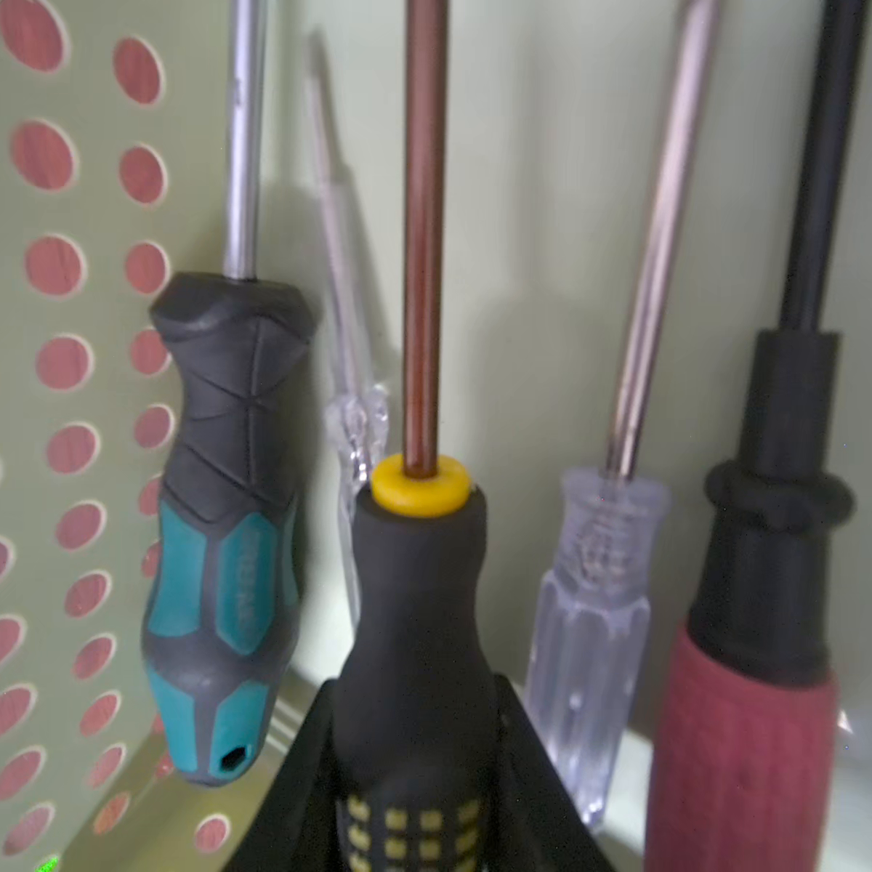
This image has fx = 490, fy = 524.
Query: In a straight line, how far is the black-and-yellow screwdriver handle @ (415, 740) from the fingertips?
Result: roughly 3.0 centimeters
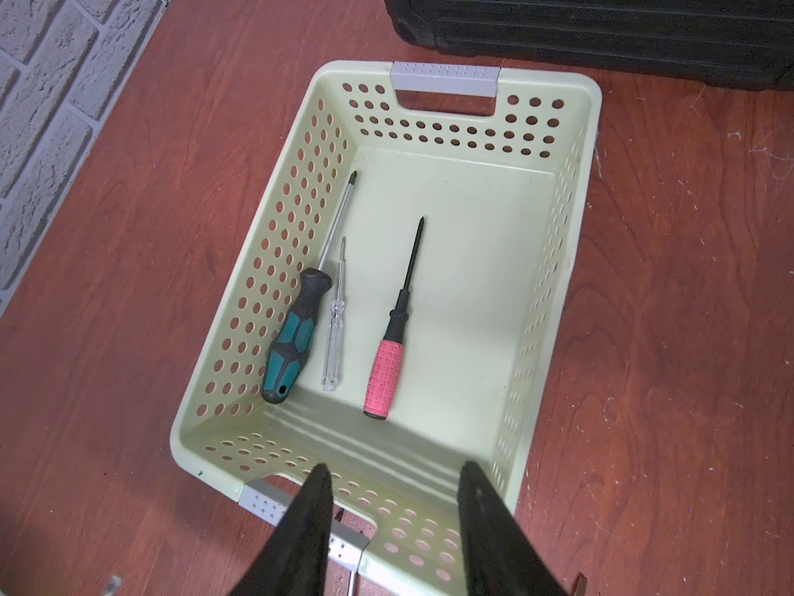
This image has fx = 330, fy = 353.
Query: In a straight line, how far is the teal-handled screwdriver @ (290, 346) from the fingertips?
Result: roughly 19.7 centimeters
